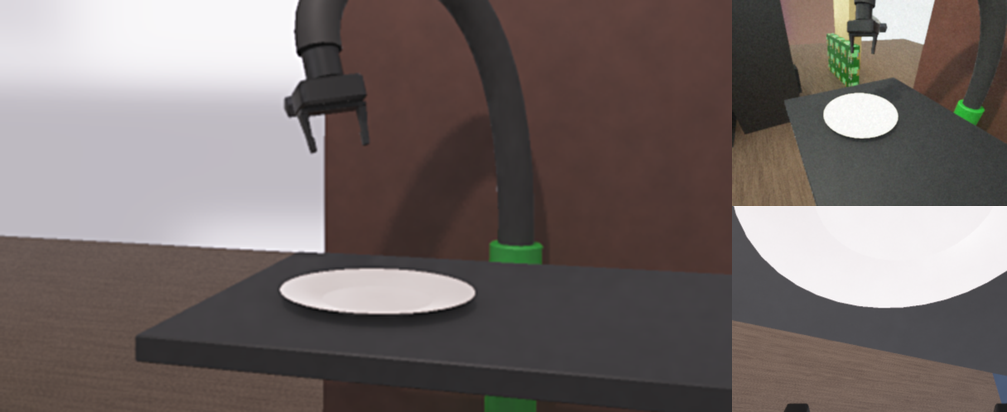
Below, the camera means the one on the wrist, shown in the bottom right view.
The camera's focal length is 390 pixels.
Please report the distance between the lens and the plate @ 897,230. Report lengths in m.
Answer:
0.321 meters
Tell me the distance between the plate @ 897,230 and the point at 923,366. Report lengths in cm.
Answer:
197.7 centimeters
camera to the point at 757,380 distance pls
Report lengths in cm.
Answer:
216.2 centimeters
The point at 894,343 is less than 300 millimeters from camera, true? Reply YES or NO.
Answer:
NO
